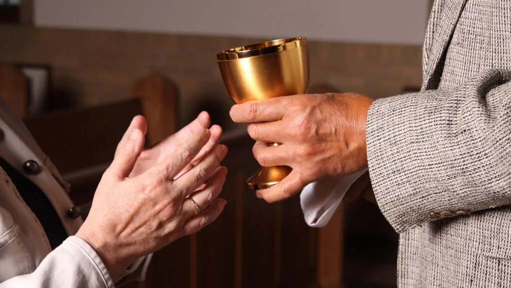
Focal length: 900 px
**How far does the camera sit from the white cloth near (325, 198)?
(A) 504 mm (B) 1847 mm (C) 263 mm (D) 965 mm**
D

